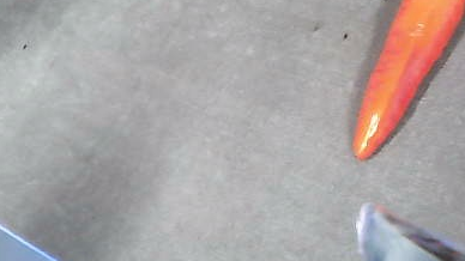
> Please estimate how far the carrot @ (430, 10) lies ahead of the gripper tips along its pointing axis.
approximately 25.2 cm
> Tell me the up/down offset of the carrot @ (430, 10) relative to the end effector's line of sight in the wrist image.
up by 0.6 cm
